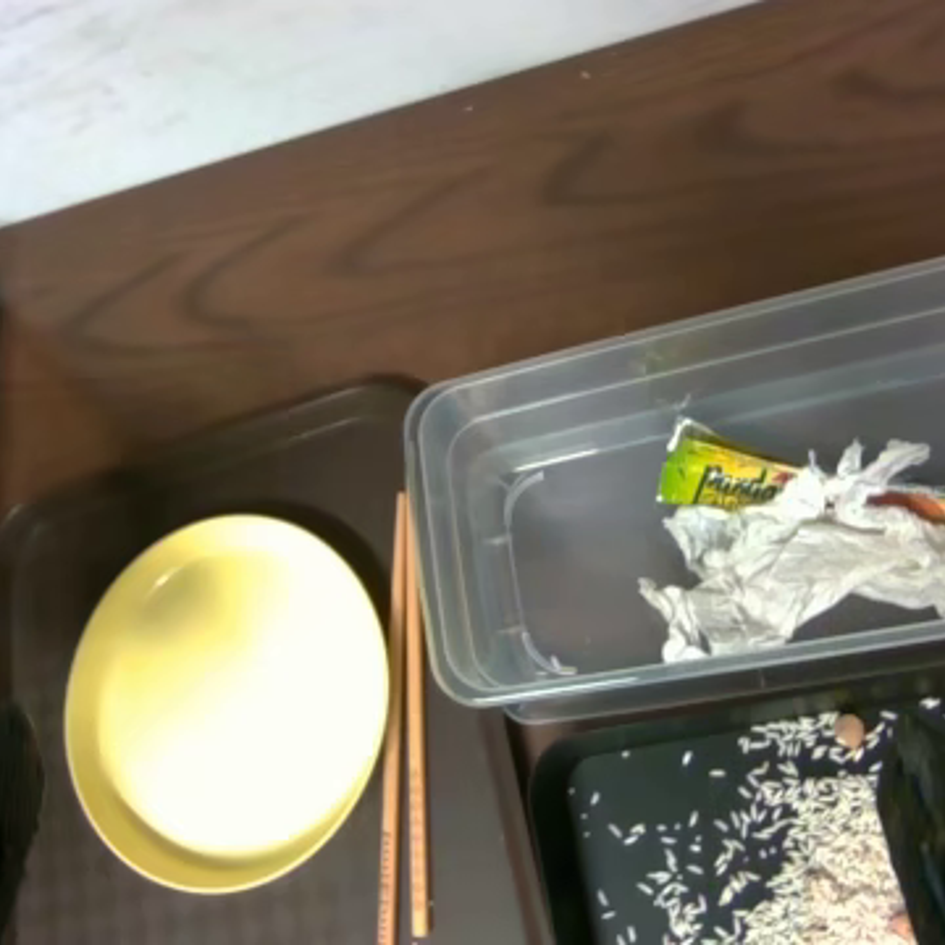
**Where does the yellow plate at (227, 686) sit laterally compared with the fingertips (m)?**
left 0.119

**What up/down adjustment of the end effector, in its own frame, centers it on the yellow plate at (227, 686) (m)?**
down 0.220

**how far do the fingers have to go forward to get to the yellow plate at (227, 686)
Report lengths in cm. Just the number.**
28.9

